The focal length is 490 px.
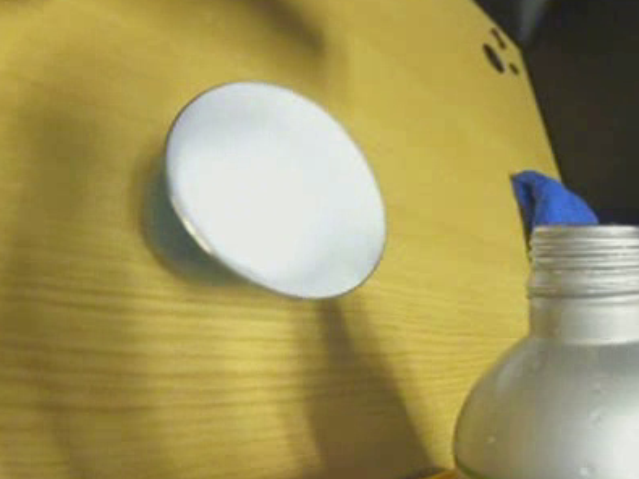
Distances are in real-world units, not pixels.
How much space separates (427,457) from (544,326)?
0.13 m

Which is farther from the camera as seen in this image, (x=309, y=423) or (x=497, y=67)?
(x=497, y=67)

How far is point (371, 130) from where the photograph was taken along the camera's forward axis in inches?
11.42

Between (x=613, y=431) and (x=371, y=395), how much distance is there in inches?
5.20

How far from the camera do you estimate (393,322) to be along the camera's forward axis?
23.3cm

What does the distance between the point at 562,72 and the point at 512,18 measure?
16.3cm

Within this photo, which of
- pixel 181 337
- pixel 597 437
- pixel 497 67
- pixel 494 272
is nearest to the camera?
pixel 597 437

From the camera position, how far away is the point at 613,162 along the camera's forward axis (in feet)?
1.61

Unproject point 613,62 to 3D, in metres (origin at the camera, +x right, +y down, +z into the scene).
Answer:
(0.336, -0.275, 0.508)

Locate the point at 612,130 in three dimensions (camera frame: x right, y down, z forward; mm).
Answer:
(332, -161, 498)

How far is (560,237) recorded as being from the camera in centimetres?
9.7

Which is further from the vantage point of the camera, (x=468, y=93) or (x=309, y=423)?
(x=468, y=93)

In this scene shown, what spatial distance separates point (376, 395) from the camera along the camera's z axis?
0.20 metres

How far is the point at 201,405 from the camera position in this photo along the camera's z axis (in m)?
0.14

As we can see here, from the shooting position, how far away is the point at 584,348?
8.9cm

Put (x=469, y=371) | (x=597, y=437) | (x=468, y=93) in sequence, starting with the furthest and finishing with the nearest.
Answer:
(x=468, y=93)
(x=469, y=371)
(x=597, y=437)

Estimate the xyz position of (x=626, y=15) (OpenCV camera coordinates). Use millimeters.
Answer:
(351, -368, 503)

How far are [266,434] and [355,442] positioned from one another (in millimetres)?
43

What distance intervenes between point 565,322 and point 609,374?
0.02 metres

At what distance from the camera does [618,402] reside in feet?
0.25

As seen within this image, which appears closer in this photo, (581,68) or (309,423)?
(309,423)

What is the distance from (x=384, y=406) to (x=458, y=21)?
1.636 feet

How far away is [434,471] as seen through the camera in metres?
0.20
